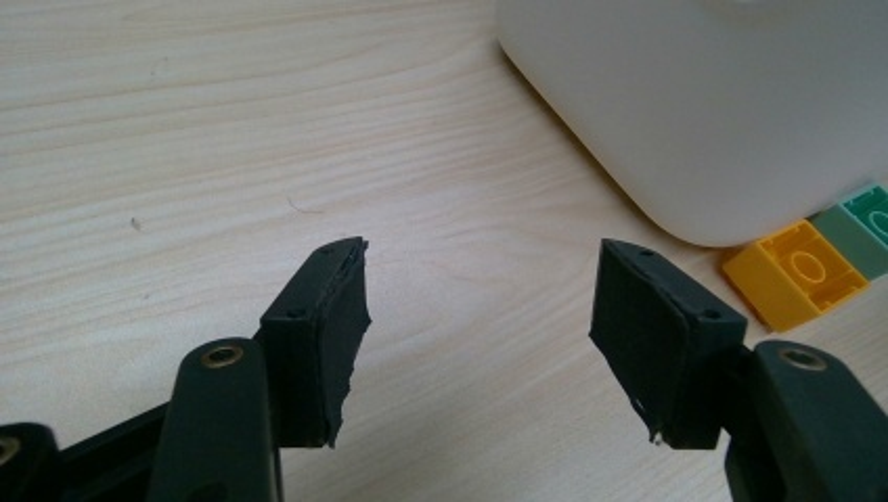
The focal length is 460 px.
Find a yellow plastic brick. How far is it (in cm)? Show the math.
Pixel: (790, 272)
Edge pixels: (753, 305), (831, 248)
Span in the image = √((831 − 753)² + (305 − 248)²) = 97 px
Physical span ≈ 3.6 cm
Depth = focal length × physical span / span in the image = 460 × 3.6 / 97 = 17.1 cm
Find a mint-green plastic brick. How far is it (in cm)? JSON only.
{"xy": [853, 224], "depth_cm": 18.2}
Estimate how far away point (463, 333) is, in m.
0.153
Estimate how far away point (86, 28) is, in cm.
19.9
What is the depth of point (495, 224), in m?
0.179
